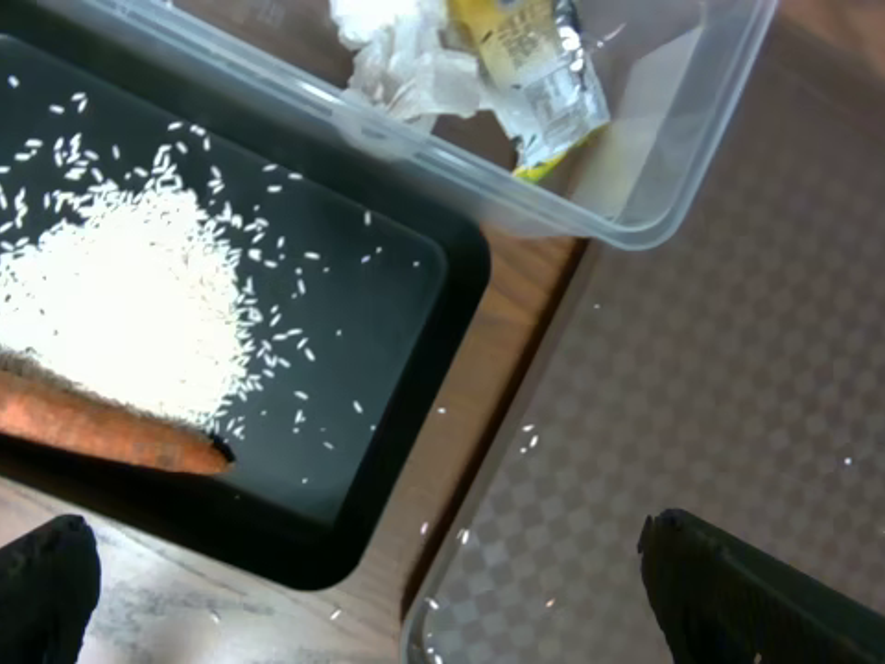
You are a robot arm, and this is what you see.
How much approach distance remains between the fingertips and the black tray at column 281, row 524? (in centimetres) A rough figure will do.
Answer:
~16 centimetres
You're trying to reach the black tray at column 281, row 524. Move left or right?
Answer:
left
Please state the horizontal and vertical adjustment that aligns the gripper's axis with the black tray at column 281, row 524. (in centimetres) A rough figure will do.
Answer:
left by 4 centimetres, down by 15 centimetres
